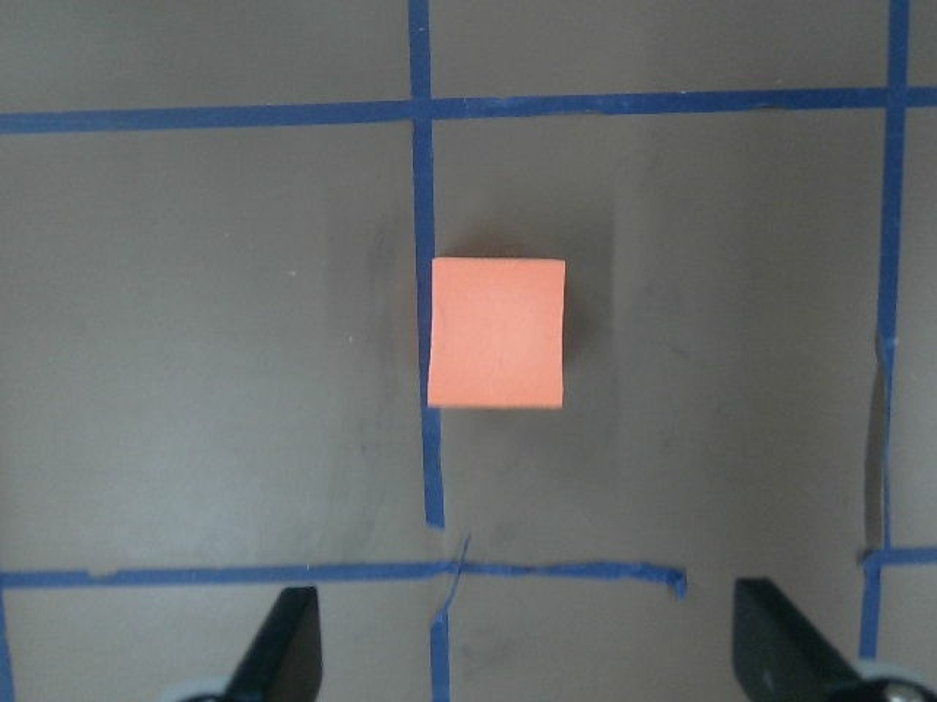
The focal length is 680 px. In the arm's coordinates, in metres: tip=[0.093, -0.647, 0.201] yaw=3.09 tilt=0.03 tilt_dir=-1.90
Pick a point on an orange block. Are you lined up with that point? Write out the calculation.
Orange block: at (495, 354)
Spot straight below the gripper: (494, 433)
Gap right in the image ≈ 0.000 m
Gap up in the image ≈ 0.047 m
Image right, in the arm's axes = (cos(yaw), sin(yaw)) = (cos(3.09), sin(3.09)) = (-0.999, 0.052)
Image up, in the arm's axes = (-sin(yaw), cos(yaw)) = (-0.052, -0.999)
Move = gap right × image right + gap up × image up = 0.000 × (-0.999, 0.052) + 0.047 × (-0.052, -0.999) = (-0.002, -0.047) m
Target = tip + move = (0.093, -0.647) + (-0.002, -0.047) = (0.091, -0.694) m
Distance to move = √((-0.002)² + (-0.047)²) = 0.047 m
Lined up (within 0.02 m)? 0.047 ≥ 0.02, so no
